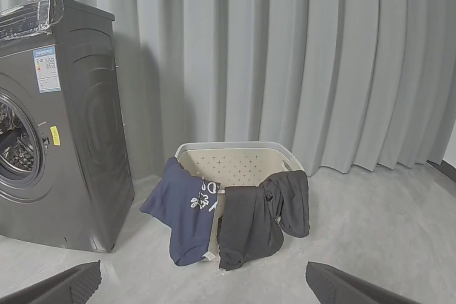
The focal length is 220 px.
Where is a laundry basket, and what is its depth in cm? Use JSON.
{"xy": [227, 164], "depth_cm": 83.3}
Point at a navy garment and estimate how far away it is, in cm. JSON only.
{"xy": [184, 200], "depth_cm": 56.6}
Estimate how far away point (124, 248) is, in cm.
78.9
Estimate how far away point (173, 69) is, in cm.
99.7
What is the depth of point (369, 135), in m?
1.15
